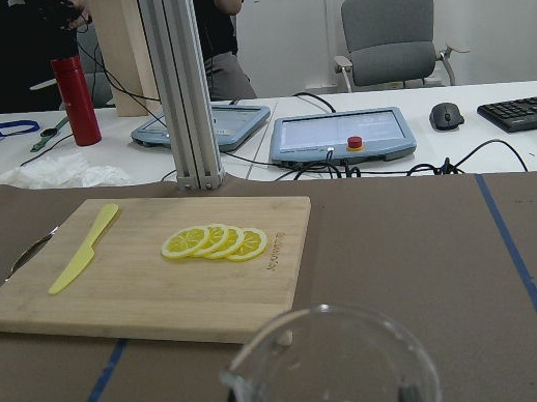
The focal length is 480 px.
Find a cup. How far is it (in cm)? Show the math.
Pixel: (338, 352)
Edge pixels: (238, 353), (426, 353)
Size in the image = 426 − 238 = 188 px
Actual size ≈ 16.5 cm
Depth = focal length × actual size ÷ size in the image = 480 × 16.5 ÷ 188 = 42.1 cm
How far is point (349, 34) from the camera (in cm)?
226.8
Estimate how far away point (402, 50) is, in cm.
226.8
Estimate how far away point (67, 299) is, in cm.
50.2
